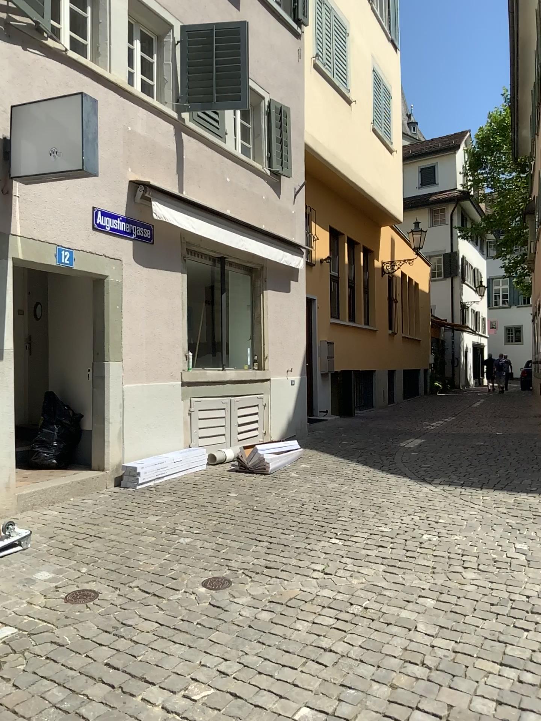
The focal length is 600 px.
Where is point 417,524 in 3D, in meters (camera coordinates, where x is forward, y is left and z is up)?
(4.76, -1.15, -1.31)

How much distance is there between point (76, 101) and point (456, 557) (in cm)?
435

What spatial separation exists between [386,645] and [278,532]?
169 cm

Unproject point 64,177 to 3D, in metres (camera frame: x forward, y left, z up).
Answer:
(4.60, 1.58, 1.39)

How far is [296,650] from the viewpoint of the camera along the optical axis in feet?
9.23

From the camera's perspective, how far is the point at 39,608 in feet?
10.4

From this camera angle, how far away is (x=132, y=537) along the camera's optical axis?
173 inches

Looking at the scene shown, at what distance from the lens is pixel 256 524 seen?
15.4ft

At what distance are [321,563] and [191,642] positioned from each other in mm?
1253

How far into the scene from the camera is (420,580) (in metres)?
3.68

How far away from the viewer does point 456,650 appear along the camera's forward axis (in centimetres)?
284

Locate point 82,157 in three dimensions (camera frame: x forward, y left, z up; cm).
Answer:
(460, 145, 154)

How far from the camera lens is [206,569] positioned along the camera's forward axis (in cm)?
379

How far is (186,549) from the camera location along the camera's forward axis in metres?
4.15

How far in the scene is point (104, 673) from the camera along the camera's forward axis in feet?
8.44

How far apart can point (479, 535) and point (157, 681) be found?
9.44ft
